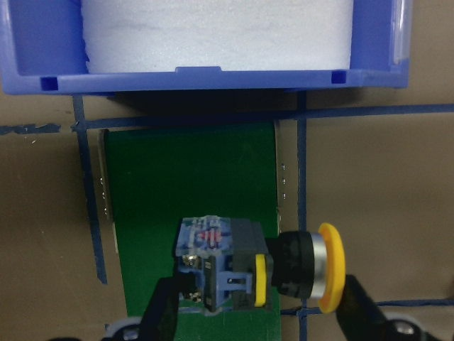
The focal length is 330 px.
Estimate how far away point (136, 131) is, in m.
0.290
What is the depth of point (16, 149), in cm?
34.6
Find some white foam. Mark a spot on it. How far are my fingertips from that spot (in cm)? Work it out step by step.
Where the fingertips would meet: at (254, 289), depth: about 16.0 cm
White foam: at (131, 35), depth: about 30.6 cm
Forward = object depth - fingertip depth = 30.6 - 16.0 = 14.6 cm
Right of the fingertips: about -10.3 cm
Down from the fingertips: about -18.4 cm
Distance = sqrt(forward^2 + right^2 + down^2) = sqrt(14.6^2 + (-10.3)^2 + (-18.4)^2) = 25.6 cm
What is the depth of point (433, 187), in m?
0.395
